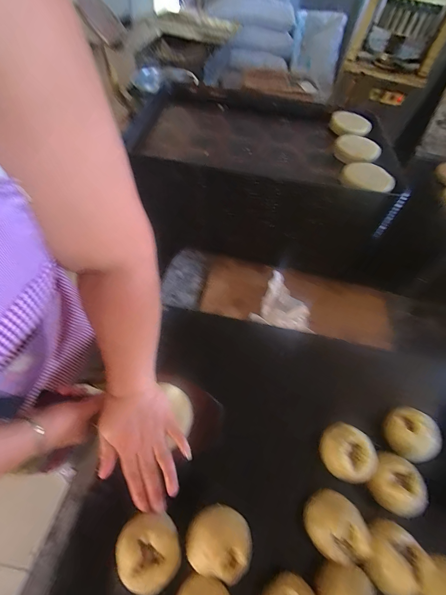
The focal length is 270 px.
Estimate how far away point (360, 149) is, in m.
0.616
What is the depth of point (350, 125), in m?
0.707
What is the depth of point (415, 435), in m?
0.414
